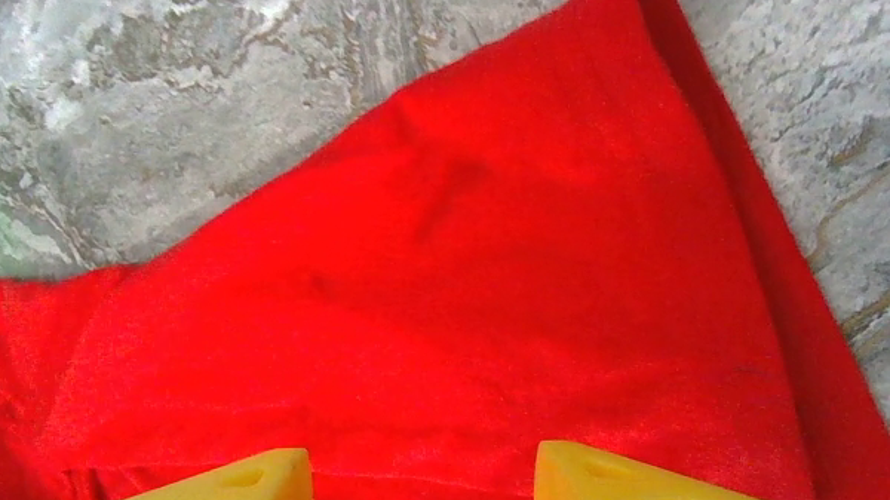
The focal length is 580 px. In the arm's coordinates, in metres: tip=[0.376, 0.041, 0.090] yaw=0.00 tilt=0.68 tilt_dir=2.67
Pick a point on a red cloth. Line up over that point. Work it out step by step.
Red cloth: pixel (542, 248)
Going straight down, the gripper lands at: (580, 353)
Offset right in the image ≈ -0.010 m
Offset up in the image ≈ 0.027 m
Image right, in the arm's axes = (cos(yaw), sin(yaw)) = (cos(0.00), sin(0.00)) = (1.000, 0.000)
Image up, in the arm's axes = (-sin(yaw), cos(yaw)) = (0.000, 1.000)
Move = offset right * image right + offset up * image up = -0.010 * (1.000, 0.000) + 0.027 * (0.000, 1.000) = (-0.010, 0.027) m
Target = tip + move = (0.376, 0.041) + (-0.010, 0.027) = (0.366, 0.068) m
Length of the move = sqrt((-0.010)^2 + 0.027^2) = 0.029 m
Lined up already (within 0.02 m)? 0.029 >= 0.02, so no
